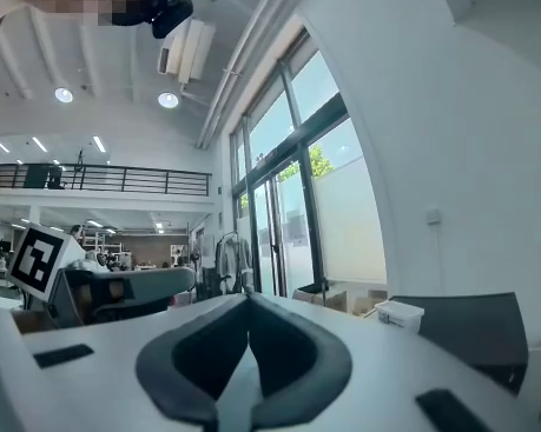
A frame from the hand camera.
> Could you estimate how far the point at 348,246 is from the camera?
Maybe 1.82 metres.
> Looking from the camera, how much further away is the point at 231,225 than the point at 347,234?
Roughly 2.35 metres.
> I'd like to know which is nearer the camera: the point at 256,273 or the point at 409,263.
It looks like the point at 409,263 is nearer.
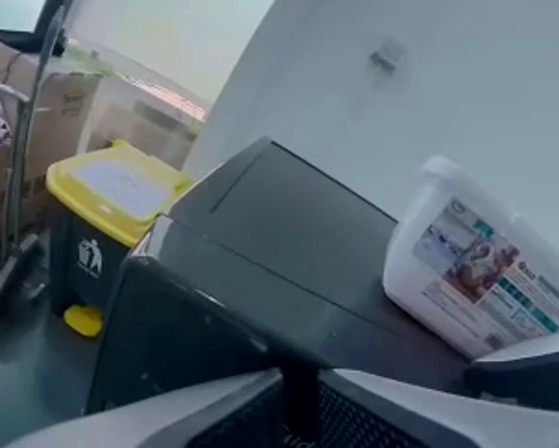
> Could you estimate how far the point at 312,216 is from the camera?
Maybe 0.21 metres.
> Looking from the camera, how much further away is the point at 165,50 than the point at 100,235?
Roughly 0.43 metres.
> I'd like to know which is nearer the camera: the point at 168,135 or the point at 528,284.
It looks like the point at 528,284 is nearer.
